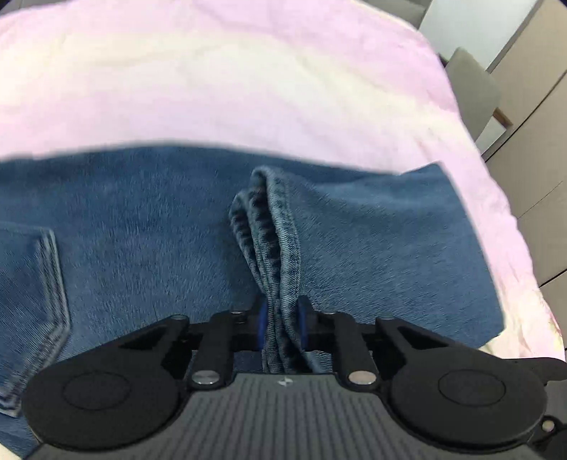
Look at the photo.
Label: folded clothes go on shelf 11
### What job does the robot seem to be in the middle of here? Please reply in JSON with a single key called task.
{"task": "handling or folding a dark blue garment on a bed-like surface"}

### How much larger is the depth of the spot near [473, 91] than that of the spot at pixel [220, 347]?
69.8cm

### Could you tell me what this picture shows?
A black two-fingered gripper reaches over dark blue denim-like clothing spread on a soft pale pink and cream surface.

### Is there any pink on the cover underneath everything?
Yes, there is.

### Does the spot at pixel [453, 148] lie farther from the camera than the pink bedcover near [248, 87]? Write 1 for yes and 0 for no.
1

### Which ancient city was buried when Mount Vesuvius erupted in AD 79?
Pompeii was buried by that eruption.

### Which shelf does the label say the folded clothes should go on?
The label says they go on shelf 11.

